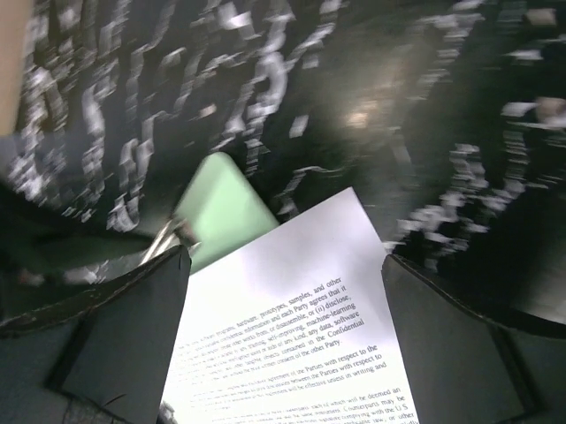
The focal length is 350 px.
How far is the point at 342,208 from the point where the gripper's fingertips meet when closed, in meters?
0.036

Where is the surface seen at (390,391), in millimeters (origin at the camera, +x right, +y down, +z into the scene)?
(51, 86, 168)

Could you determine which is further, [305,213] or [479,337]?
[305,213]

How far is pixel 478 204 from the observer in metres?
0.127

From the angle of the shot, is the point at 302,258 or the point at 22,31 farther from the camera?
the point at 22,31

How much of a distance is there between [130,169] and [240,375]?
16.4 centimetres

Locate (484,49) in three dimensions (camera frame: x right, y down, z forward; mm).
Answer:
(66, -55, 114)

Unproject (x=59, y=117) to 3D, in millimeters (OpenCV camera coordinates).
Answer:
(-192, -84, 290)

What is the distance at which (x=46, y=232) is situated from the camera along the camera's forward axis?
0.175m

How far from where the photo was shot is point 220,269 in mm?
216

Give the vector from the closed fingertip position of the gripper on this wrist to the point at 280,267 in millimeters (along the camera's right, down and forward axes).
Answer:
(-1, 8, 38)

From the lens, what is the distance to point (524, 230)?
120 millimetres

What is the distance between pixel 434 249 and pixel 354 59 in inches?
3.28

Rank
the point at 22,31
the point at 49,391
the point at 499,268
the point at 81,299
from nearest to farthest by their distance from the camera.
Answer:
the point at 49,391 → the point at 81,299 → the point at 499,268 → the point at 22,31

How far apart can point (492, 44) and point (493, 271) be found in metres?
0.080

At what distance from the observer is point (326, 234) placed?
0.166 m

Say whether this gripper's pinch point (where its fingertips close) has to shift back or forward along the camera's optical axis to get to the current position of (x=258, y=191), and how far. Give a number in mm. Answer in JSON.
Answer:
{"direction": "forward", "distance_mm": 36}

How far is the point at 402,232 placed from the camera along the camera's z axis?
145 mm

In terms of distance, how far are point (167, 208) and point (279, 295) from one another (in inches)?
3.98

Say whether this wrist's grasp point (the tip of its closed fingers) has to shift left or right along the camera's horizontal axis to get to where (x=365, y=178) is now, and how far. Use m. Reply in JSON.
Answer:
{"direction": "right", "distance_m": 0.036}

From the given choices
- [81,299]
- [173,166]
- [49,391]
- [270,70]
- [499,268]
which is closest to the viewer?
[49,391]

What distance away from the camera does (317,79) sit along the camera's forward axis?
0.492ft

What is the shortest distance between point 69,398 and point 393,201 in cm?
12.4

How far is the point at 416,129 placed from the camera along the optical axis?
0.434 ft

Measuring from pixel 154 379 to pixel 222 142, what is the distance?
0.404ft

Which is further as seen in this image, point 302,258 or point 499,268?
point 302,258

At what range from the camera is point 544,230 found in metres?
0.117
